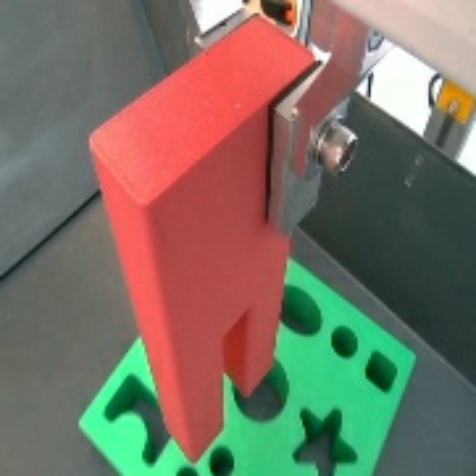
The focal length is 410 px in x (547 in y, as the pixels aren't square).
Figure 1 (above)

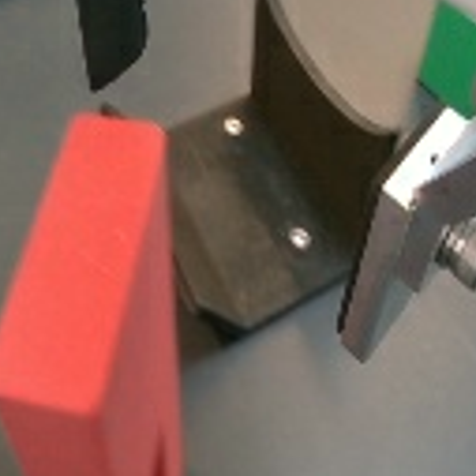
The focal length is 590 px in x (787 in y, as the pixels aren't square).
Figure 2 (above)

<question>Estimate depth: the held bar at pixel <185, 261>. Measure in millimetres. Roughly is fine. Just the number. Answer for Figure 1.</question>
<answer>124</answer>
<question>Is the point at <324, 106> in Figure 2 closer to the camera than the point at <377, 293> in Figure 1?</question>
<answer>Yes</answer>
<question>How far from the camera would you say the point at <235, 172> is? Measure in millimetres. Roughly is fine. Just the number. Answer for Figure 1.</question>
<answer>120</answer>
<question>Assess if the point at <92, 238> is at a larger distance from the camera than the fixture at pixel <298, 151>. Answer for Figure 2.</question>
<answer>No</answer>
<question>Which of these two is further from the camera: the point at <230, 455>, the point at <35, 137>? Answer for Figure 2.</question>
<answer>point at <35, 137></answer>
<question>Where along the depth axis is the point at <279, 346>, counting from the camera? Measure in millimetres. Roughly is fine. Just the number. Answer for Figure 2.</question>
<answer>298</answer>
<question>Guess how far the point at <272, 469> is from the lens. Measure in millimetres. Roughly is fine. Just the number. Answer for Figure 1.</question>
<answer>349</answer>
